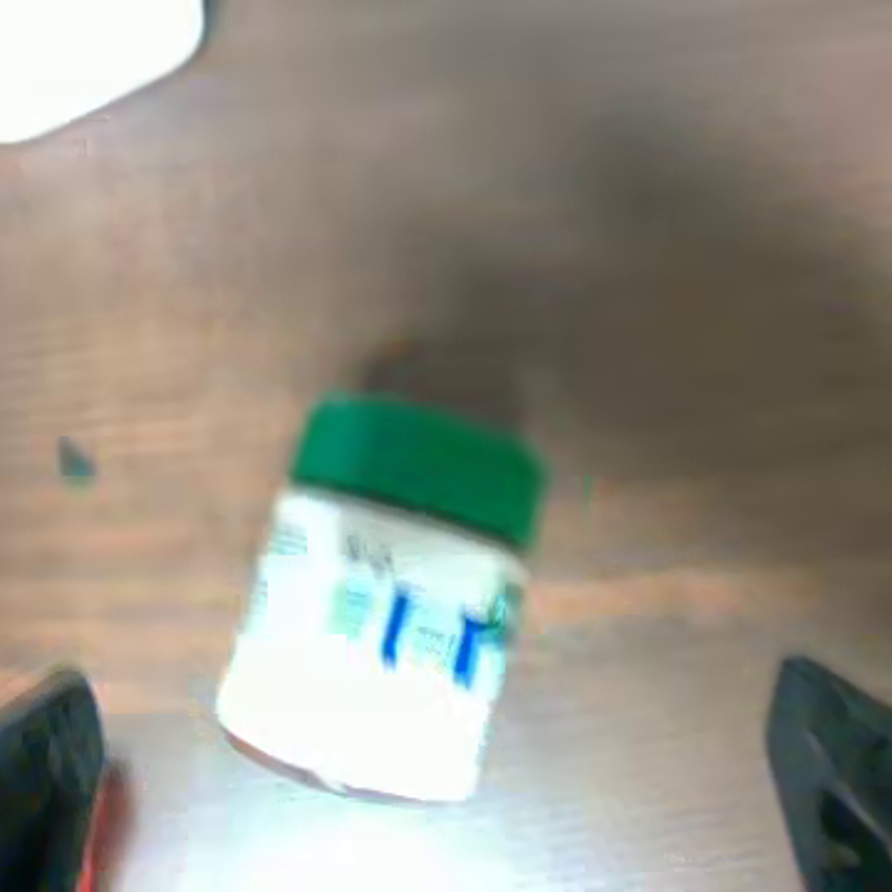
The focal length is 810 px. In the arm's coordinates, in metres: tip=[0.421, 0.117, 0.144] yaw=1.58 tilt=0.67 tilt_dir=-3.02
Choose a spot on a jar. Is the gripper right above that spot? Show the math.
Jar: at (362, 680)
Spot straight below the gripper: (456, 688)
Error right in the picture ≈ -0.020 m
Error up in the picture ≈ 0.002 m
Picture right, in the arm's axes = (cos(yaw), sin(yaw)) = (cos(1.58), sin(1.58)) = (-0.009, 1.000)
Picture up, in the arm's axes = (-sin(yaw), cos(yaw)) = (-1.000, -0.009)
Move = error right × picture right + error up × picture up = -0.020 × (-0.009, 1.000) + 0.002 × (-1.000, -0.009) = (-0.002, -0.020) m
New position = tip + move = (0.421, 0.117) + (-0.002, -0.020) = (0.419, 0.097) m
Length of the move = √((-0.002)² + (-0.020)²) = 0.02010 m
Lined up (within 0.02 m)? 0.02010 ≥ 0.02, so no
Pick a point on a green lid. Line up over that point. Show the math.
Green lid: at (390, 449)
Spot straight below the gripper: (456, 688)
Error right in the picture ≈ -0.015 m
Error up in the picture ≈ 0.054 m
Picture right, in the arm's axes = (cos(yaw), sin(yaw)) = (cos(1.58), sin(1.58)) = (-0.009, 1.000)
Picture up, in the arm's axes = (-sin(yaw), cos(yaw)) = (-1.000, -0.009)
Move = error right × picture right + error up × picture up = -0.015 × (-0.009, 1.000) + 0.054 × (-1.000, -0.009) = (-0.054, -0.015) m
New position = tip + move = (0.421, 0.117) + (-0.054, -0.015) = (0.367, 0.102) m
Length of the move = √((-0.054)² + (-0.015)²) = 0.056 m
Already lined up (within 0.02 m)? 0.056 ≥ 0.02, so no
